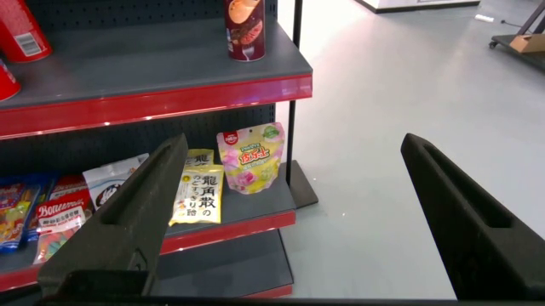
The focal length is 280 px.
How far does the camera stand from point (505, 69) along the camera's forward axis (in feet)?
8.502

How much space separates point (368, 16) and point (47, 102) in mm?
3665

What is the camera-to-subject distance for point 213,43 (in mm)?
557

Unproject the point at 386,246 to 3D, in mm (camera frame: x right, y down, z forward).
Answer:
(547, 449, 1334)

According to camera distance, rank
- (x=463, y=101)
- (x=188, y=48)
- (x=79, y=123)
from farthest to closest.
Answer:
(x=463, y=101), (x=188, y=48), (x=79, y=123)

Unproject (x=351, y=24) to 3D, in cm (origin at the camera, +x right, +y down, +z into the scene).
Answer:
(90.9, -145.9, 318.5)

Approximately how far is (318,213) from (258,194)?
69.3 cm

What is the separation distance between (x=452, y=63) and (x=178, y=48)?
288.2cm

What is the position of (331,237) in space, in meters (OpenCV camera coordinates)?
(0.291, 0.414, 1.356)

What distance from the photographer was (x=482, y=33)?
124.58 inches

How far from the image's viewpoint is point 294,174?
1.571 meters

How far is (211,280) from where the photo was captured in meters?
1.078

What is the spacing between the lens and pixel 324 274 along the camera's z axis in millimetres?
1231

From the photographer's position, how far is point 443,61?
265.1cm

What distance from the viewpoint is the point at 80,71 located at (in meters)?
0.464

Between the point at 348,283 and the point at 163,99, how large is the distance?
112.5cm

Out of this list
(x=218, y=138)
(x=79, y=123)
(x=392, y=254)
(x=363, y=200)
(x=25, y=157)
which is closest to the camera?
(x=79, y=123)

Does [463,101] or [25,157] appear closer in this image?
[25,157]

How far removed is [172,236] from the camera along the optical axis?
2.373 ft

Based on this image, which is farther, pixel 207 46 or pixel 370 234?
pixel 370 234

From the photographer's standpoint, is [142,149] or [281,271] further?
[281,271]

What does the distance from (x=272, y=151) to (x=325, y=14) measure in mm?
3139

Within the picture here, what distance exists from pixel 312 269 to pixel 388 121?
1263mm
